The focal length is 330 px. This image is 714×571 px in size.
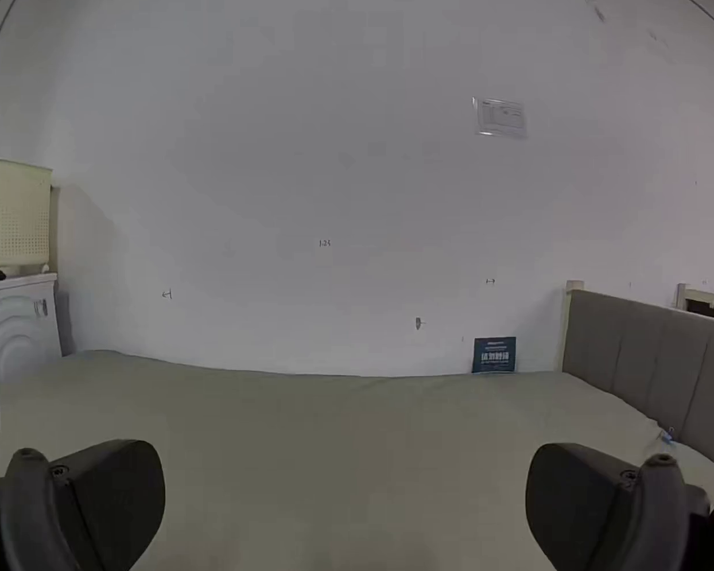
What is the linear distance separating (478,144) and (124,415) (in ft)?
4.71

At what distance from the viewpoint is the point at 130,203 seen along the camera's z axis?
1117 mm

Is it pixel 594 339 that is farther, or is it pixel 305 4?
pixel 305 4

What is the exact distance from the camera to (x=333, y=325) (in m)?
1.15

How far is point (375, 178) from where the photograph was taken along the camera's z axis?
110.6cm

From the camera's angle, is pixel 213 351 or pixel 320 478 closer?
pixel 320 478

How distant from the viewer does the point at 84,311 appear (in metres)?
1.16

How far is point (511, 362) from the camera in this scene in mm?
1158

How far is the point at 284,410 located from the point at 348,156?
85.6 centimetres

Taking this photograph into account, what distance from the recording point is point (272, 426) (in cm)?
72.9

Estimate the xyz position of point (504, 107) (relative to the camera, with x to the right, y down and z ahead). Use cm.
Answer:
(58.3, -69.6, 107.6)

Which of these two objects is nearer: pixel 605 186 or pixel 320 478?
pixel 320 478

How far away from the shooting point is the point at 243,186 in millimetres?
1110

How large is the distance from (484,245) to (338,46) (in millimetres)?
953

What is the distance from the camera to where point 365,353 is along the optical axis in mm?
1156

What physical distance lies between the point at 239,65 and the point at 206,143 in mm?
357

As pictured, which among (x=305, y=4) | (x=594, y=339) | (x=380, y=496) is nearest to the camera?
(x=380, y=496)

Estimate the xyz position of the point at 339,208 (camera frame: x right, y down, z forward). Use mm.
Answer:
(-61, -270, 1115)

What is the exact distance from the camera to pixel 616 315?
0.79 m

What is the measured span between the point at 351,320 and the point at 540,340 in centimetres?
75.0

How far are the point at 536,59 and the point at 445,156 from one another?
2.248 ft

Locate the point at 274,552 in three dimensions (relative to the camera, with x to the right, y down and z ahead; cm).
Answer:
(-11.6, 38.1, 35.3)

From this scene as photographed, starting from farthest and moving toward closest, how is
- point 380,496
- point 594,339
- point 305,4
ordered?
point 305,4 > point 594,339 > point 380,496
